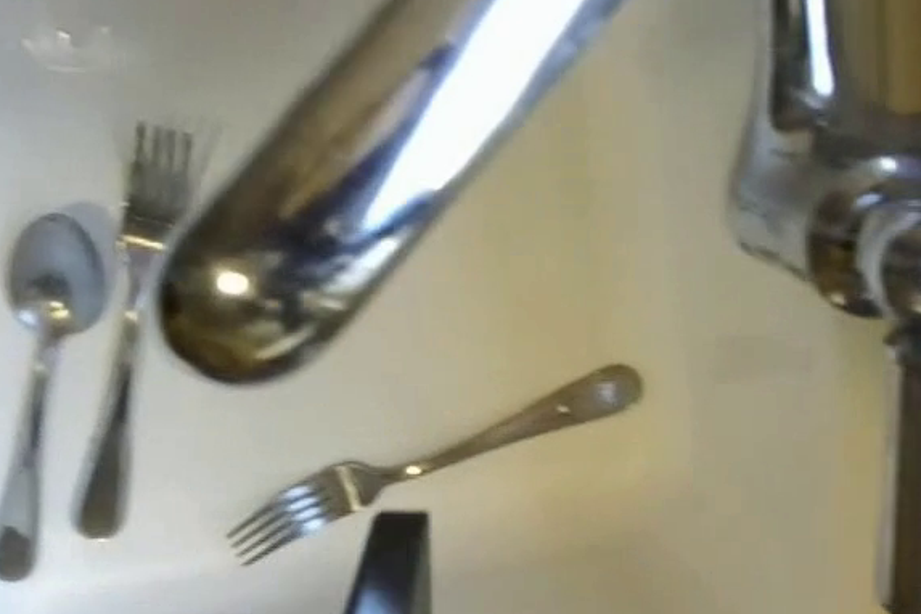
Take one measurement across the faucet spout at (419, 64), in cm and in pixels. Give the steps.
True span ≈ 2.4 cm
Edge pixels: (369, 21), (502, 136)
Span in pixels = √((502 - 369)² + (136 - 21)²) = 176 px
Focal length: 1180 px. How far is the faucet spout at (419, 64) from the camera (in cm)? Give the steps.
Distance from the camera = focal length × true span / span in pixels = 1180 × 2.4 / 176 = 16.1 cm
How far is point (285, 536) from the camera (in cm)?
58.9
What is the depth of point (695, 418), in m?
0.58
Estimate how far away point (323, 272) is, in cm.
16.8
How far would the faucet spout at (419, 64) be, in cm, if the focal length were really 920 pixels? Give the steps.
Distance from the camera = focal length × true span / span in pixels = 920 × 2.4 / 176 = 12.5 cm
